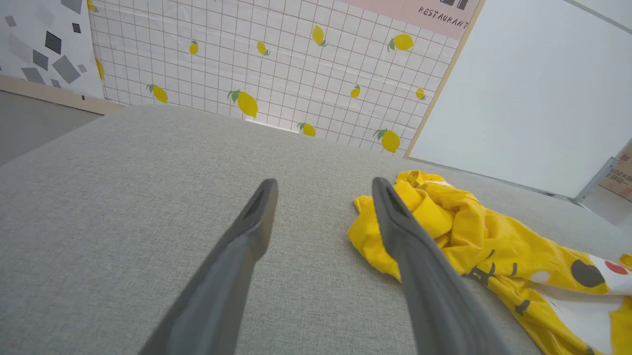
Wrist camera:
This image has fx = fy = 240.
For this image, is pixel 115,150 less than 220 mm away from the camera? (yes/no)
No.
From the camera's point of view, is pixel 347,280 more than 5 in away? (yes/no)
Yes.
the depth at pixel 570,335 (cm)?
Estimated at 18.9 cm.
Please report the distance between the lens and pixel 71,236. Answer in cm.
18.9 cm.
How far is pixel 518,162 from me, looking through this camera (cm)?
I'd say 119.7 cm.
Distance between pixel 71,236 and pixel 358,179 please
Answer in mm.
It comes to 315 mm.
